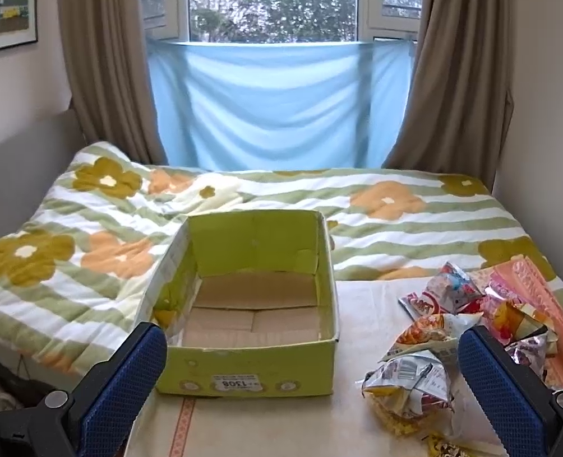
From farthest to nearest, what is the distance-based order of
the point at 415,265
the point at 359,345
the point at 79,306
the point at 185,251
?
the point at 415,265
the point at 79,306
the point at 185,251
the point at 359,345

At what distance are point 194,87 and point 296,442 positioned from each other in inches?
58.03

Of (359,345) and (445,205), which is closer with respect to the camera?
(359,345)

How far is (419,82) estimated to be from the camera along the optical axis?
4.211 feet

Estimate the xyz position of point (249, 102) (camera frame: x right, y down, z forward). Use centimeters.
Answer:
(-14.8, -56.2, 146.7)

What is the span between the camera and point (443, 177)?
52.49 inches

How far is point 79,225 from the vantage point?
935mm

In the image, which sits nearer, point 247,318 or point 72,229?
point 247,318

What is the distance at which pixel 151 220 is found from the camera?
3.583 feet

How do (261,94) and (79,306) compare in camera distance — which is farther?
(261,94)

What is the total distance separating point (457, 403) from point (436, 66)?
52.66 inches

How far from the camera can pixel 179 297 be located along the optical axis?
507 millimetres

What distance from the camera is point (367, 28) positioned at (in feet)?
4.594

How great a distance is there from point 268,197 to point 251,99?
20.61 inches

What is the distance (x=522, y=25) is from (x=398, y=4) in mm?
609

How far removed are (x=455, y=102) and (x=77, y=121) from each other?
67.09 inches

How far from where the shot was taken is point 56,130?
3.912 feet

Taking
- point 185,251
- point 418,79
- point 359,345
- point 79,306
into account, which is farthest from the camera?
point 418,79

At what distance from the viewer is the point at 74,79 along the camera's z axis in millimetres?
1352

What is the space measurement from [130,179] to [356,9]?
129.0 cm

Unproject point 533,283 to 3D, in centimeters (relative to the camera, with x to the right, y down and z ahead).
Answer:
(44.8, 9.9, 49.2)

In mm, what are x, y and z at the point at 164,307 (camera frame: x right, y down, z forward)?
(-165, 110, 457)

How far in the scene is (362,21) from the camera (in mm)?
1390
